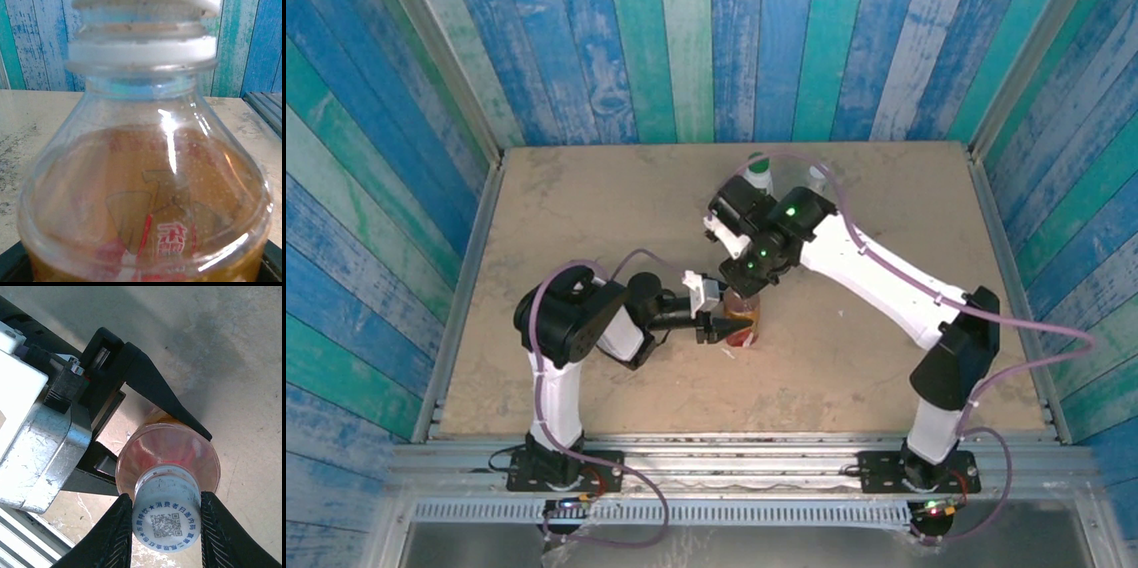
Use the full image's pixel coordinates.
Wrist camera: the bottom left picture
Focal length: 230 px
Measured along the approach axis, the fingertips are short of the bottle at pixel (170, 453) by 42mm.
